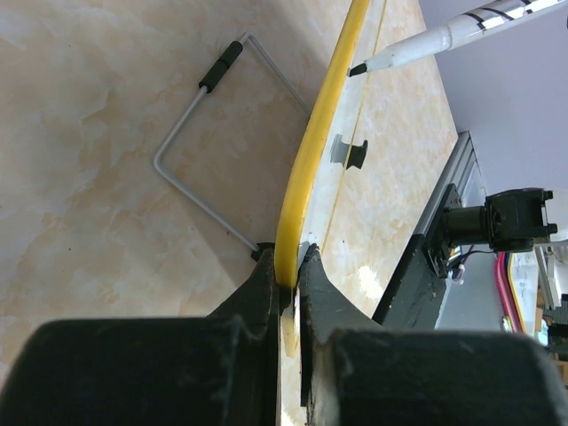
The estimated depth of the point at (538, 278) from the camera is 128 cm.
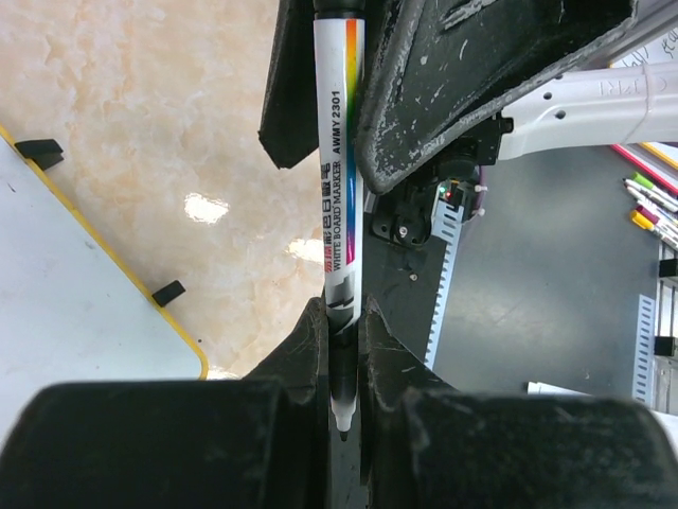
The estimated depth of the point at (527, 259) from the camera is 54 cm.
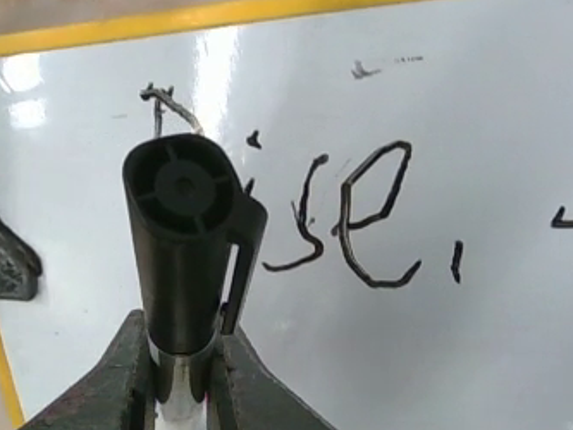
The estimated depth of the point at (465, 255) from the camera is 17 cm.
